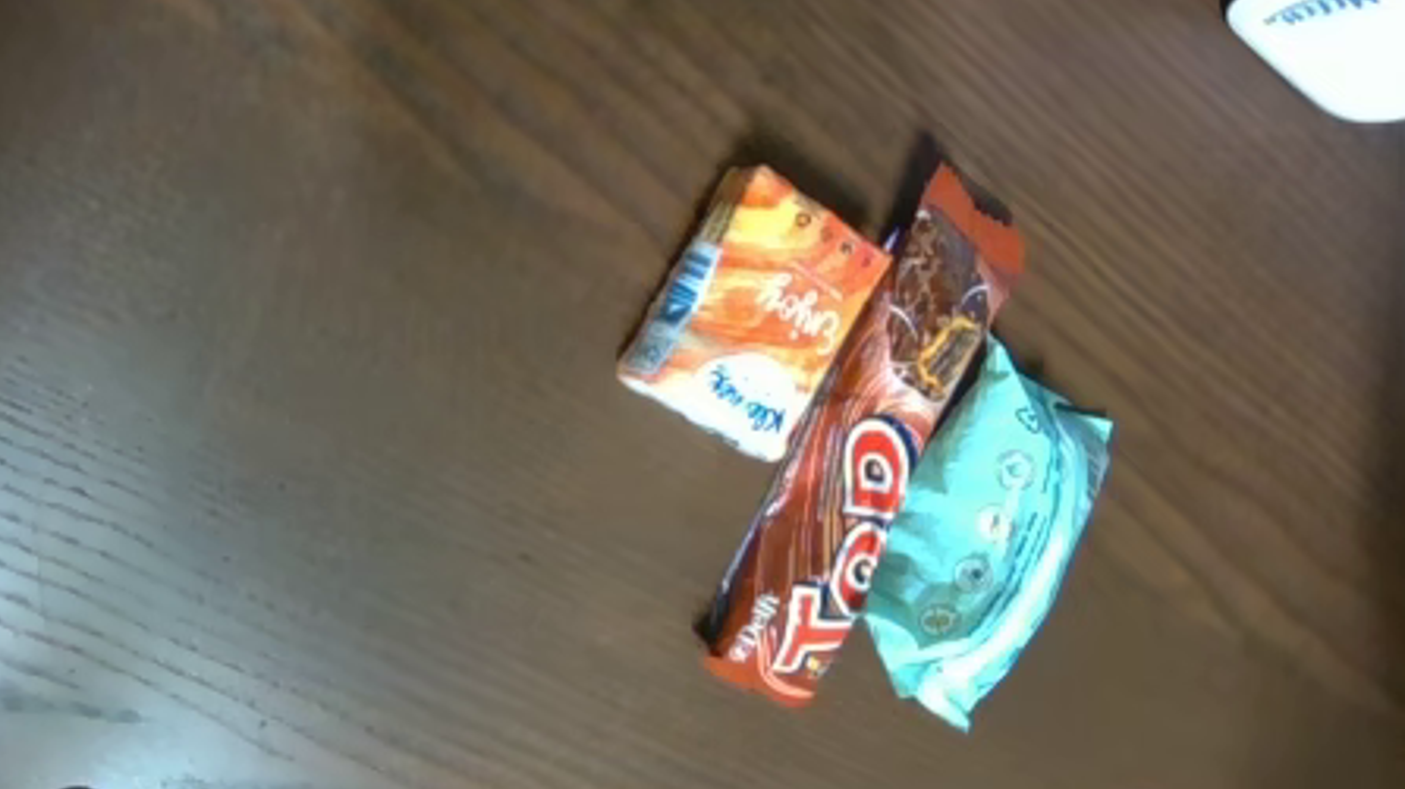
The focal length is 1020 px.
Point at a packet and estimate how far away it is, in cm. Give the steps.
Position in the image: (803, 567)
Endpoints: (747, 686), (989, 203)
Size in pixels = √((989 − 747)² + (686 − 203)²) = 540 px
True size ≈ 17.4 cm
Depth = focal length × true size / size in pixels = 1020 × 17.4 / 540 = 32.9 cm
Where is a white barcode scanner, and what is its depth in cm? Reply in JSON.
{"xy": [1403, 14], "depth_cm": 31.2}
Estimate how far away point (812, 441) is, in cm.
33.4
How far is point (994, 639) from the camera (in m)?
0.333
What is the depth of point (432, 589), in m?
0.317
